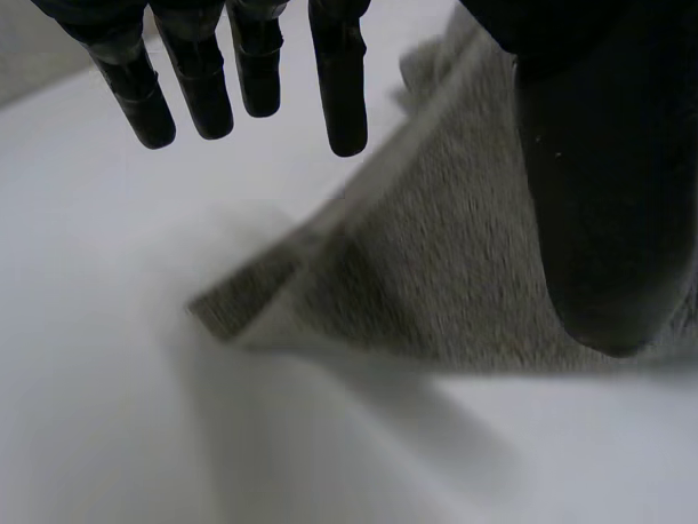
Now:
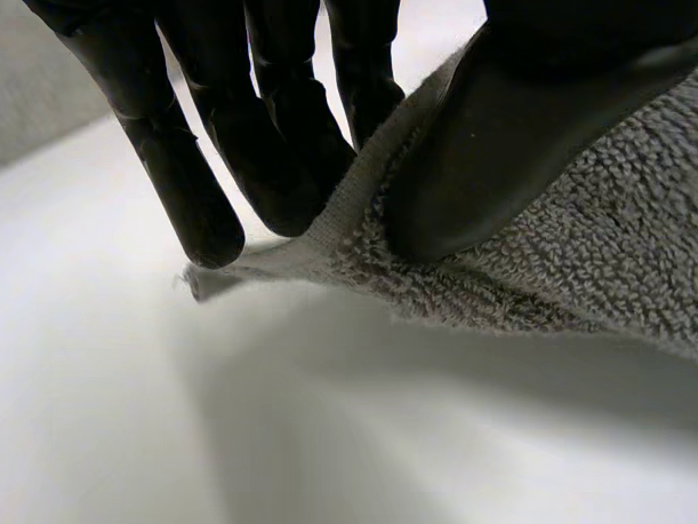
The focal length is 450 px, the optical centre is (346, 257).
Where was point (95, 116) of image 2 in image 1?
[45, 79]
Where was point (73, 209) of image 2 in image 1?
[22, 171]
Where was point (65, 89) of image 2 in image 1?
[12, 50]
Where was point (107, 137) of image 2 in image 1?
[58, 101]
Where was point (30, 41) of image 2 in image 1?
out of view
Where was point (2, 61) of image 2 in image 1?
out of view
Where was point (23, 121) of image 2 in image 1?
out of view
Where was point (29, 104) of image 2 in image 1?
out of view
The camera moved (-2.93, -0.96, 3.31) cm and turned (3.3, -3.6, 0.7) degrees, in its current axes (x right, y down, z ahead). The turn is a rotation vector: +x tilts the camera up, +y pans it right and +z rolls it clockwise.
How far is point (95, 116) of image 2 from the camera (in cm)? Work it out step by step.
Same point in image 1: (45, 79)
Lens distortion: small
With the camera's turn undone = (45, 79) rotated by (-3.3, 3.6, -0.7) degrees = (88, 118)
Shift in x = 88 - 95 = -7 px, too small to triangulate
Depth by eye ~ 54.6 cm
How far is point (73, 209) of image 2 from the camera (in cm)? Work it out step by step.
Same point in image 1: (22, 171)
Lens distortion: small
With the camera's turn undone = (22, 171) rotated by (-3.3, 3.6, -0.7) degrees = (65, 204)
Shift in x = 65 - 73 = -8 px, too small to triangulate
Depth by eye ~ 40.9 cm
